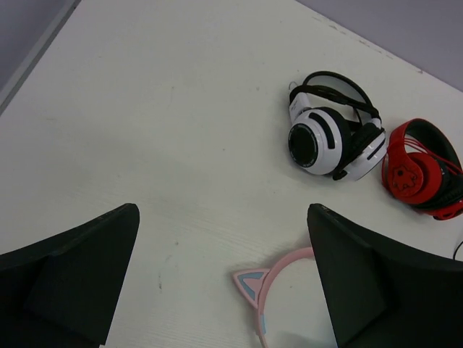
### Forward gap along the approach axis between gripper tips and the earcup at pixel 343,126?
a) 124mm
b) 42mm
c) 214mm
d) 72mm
c

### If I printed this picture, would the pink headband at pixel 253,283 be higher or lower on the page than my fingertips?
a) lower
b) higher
a

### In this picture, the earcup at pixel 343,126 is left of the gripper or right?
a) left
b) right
b

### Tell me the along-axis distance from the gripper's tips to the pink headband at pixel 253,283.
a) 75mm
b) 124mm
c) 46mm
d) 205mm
c

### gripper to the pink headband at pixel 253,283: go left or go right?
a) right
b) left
a

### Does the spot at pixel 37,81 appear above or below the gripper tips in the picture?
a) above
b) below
a

